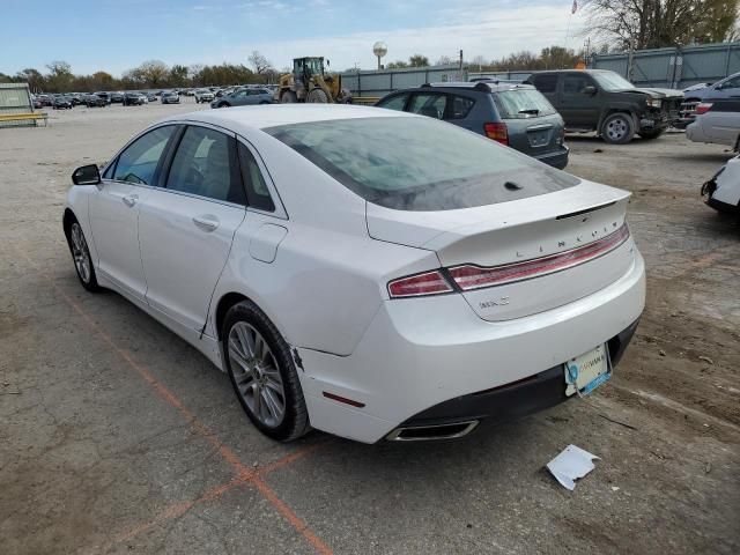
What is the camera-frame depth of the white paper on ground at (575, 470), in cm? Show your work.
Edge pixels: (591, 453), (560, 485)
Actual size across the view ~ 20.3 cm
Apparent size = sqrt((591 - 560)**2 + (485 - 453)**2) = 45 px
Focal length ~ 580 px
Distance = focal length * actual size / apparent size = 580 * 20.3 / 45 = 261.6 cm
